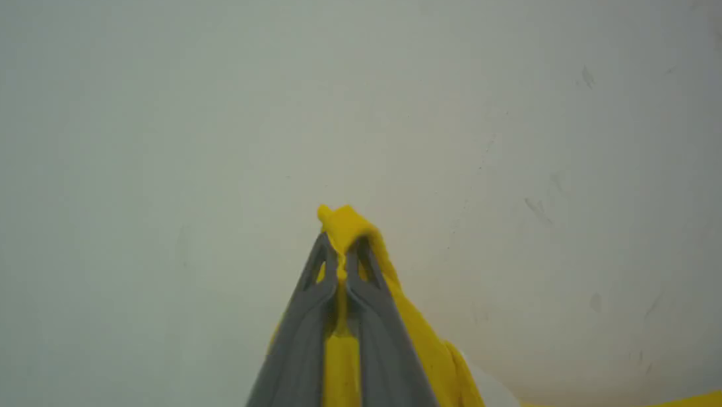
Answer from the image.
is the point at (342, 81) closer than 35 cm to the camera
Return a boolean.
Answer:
True
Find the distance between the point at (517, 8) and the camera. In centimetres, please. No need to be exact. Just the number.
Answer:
22
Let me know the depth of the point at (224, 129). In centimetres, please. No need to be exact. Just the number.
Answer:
22
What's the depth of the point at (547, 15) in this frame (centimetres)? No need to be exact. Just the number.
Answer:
22
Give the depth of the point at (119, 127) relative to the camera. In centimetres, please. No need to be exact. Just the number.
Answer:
21
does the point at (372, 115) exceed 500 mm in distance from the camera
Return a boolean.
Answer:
False
